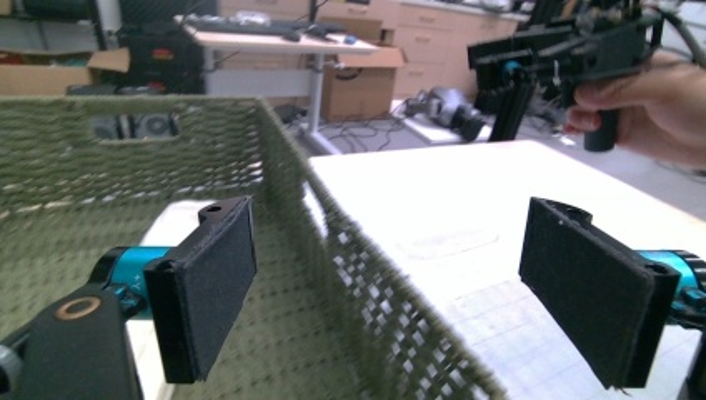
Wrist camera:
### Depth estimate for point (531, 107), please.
365.9 centimetres

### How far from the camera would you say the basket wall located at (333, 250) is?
25.9 centimetres

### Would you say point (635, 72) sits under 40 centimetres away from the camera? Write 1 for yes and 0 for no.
1

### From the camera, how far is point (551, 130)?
324.7 centimetres

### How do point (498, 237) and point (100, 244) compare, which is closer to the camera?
Point (100, 244)

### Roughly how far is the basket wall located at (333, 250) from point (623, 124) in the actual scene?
26.0 centimetres

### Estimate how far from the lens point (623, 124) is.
29.6 centimetres

